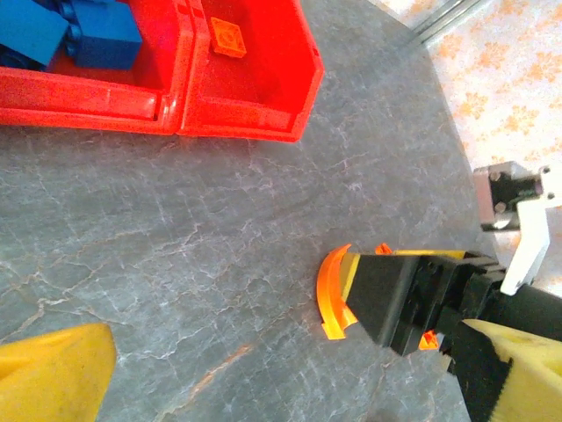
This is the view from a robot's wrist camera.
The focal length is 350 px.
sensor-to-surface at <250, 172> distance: 30.8 cm
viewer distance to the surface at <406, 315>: 20.1 cm
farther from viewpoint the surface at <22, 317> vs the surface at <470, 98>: the surface at <470, 98>
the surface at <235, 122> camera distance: 26.7 cm
